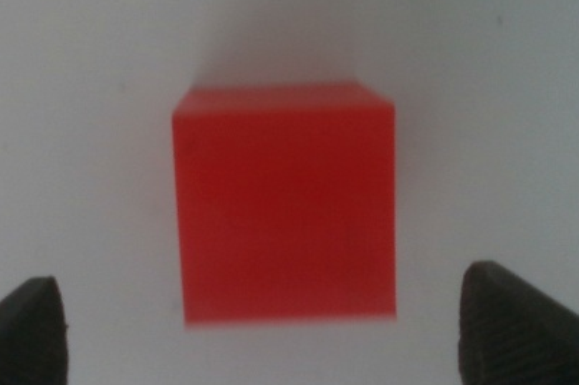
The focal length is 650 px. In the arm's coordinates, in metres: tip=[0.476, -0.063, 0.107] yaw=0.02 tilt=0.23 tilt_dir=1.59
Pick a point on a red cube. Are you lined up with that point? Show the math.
Red cube: pixel (287, 206)
Spot straight below the gripper: (271, 266)
Offset right in the picture ≈ 0.004 m
Offset up in the picture ≈ 0.014 m
Picture right, in the arm's axes = (cos(yaw), sin(yaw)) = (cos(0.02), sin(0.02)) = (1.000, 0.020)
Picture up, in the arm's axes = (-sin(yaw), cos(yaw)) = (-0.020, 1.000)
Move = offset right * picture right + offset up * picture up = 0.004 * (1.000, 0.020) + 0.014 * (-0.020, 1.000) = (0.004, 0.014) m
New position = tip + move = (0.476, -0.063) + (0.004, 0.014) = (0.480, -0.049) m
Length of the move = sqrt(0.004^2 + 0.014^2) = 0.015 m
Lined up (within 0.02 m)? 0.015 < 0.02, so yes
